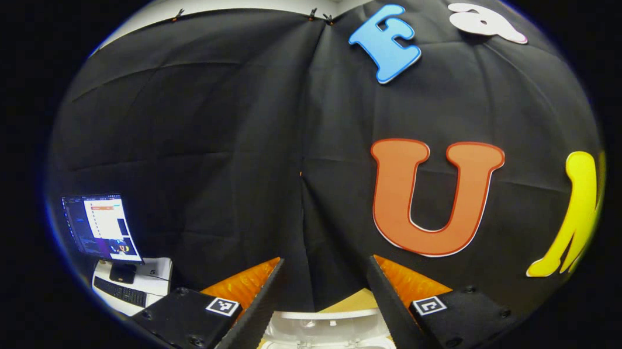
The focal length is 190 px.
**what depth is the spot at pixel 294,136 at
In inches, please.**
23.9 in

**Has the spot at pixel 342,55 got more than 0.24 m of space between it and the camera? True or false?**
true

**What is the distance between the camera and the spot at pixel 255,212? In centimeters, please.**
60.1 cm

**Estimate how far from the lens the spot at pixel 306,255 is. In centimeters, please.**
65.1 cm

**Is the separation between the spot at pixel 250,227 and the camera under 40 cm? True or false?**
false

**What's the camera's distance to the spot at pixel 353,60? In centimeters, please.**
49.4 cm

